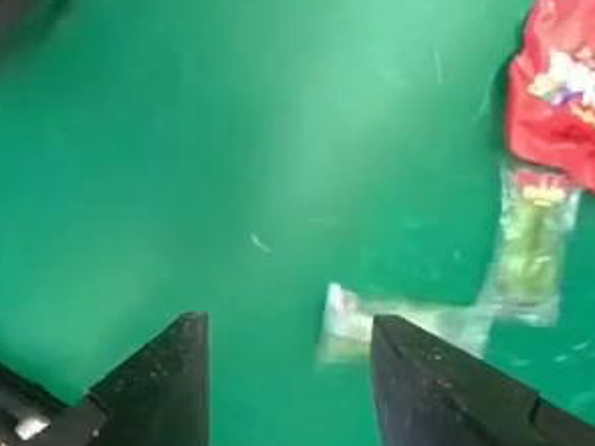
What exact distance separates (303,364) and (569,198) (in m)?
0.14

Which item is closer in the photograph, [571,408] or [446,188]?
[446,188]

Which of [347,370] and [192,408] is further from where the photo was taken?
[347,370]

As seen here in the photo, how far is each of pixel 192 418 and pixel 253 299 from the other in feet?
0.65

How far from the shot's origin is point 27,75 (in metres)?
0.25

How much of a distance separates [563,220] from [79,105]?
0.21m

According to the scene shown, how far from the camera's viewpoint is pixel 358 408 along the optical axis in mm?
303

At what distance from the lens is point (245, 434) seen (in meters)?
0.30

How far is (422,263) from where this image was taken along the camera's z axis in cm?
29.2

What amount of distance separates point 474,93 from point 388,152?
0.04 metres

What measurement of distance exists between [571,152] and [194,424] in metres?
0.24

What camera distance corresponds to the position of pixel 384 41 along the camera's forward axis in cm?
26.7

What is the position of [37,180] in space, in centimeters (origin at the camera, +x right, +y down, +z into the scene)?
(-10.5, -1.7, 25.5)

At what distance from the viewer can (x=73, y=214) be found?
0.856 feet

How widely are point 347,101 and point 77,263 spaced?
13.0 cm

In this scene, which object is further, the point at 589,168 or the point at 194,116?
the point at 589,168

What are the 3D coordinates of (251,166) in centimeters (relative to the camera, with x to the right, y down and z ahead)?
(-2.0, -2.3, 26.9)

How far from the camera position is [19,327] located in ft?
0.88

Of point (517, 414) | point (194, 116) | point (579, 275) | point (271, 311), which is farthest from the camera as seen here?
point (579, 275)

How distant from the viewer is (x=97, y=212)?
0.861ft

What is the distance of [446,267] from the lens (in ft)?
0.97

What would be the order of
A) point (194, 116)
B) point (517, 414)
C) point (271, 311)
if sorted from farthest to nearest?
point (271, 311) → point (194, 116) → point (517, 414)

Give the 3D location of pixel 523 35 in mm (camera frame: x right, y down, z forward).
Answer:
(91, -76, 276)
